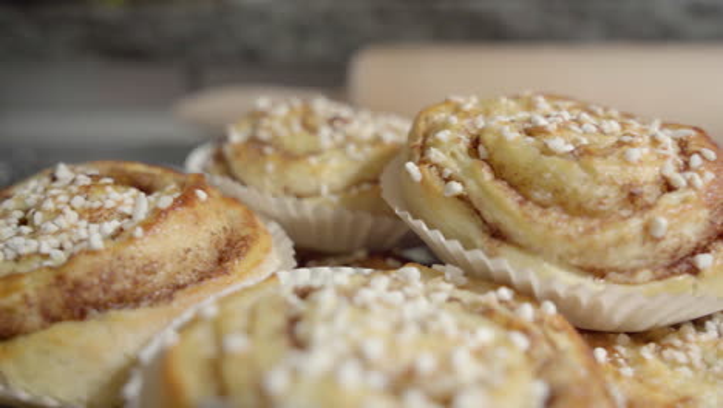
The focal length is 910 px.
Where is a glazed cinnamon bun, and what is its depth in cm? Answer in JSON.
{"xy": [569, 193], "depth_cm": 25.7}
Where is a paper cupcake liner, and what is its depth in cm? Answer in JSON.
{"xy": [309, 215], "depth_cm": 31.5}
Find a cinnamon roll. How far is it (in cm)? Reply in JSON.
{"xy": [311, 170], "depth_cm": 31.7}
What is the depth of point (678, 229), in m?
0.253
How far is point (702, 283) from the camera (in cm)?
25.0
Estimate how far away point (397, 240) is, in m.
0.327
